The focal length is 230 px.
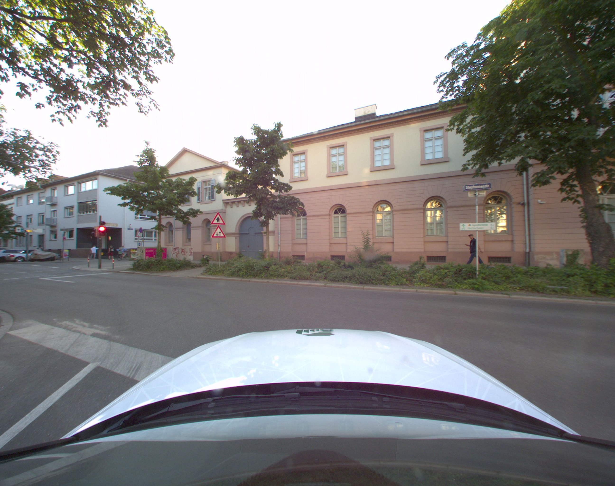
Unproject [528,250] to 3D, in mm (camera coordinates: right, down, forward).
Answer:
(11269, 472, 11959)

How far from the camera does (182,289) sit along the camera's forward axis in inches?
335

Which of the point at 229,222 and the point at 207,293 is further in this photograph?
the point at 229,222

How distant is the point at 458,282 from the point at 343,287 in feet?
13.6

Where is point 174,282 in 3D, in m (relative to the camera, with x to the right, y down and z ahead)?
(-6.23, 1.85, 10.47)

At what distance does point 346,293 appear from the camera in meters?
7.75

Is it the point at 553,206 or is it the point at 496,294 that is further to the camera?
the point at 553,206

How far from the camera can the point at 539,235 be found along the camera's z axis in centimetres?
1153

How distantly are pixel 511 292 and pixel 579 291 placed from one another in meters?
1.69

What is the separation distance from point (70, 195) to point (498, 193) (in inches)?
1867

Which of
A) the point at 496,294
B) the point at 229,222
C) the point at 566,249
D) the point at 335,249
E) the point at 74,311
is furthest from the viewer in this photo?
the point at 229,222

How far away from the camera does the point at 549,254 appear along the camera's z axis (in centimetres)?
1129

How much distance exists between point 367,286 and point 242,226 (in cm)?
1479

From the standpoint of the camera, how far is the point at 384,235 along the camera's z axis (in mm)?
15498

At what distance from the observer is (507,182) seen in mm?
12491

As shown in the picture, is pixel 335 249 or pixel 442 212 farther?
pixel 335 249

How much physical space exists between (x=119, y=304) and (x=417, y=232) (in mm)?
14437

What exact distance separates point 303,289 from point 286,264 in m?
4.22

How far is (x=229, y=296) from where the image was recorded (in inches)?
285

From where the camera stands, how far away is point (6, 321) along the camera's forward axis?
16.2 feet

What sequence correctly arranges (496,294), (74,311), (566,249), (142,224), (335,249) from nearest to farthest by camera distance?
(74,311) < (496,294) < (566,249) < (335,249) < (142,224)

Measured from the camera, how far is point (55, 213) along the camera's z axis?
110 ft

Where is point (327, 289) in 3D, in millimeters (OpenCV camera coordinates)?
(558, 1737, 8384)
